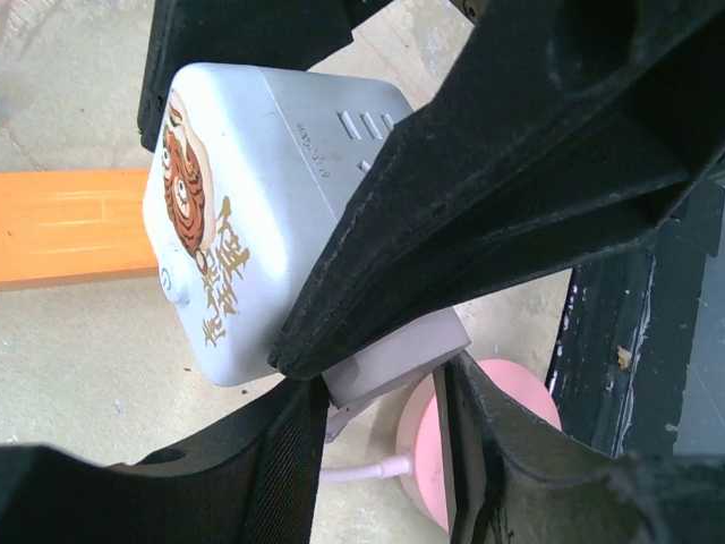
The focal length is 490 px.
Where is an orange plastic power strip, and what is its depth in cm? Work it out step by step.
Location: (31, 227)
Opposite edges: (40, 173), (43, 285)
Apparent size = √((43 − 40)² + (285 − 173)²) = 112 px
Physical size ≈ 5.1 cm
Distance = focal length × physical size / apparent size = 490 × 5.1 / 112 = 22.3 cm
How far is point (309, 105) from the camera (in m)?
0.103
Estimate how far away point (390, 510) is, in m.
0.282
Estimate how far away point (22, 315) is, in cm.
23.6
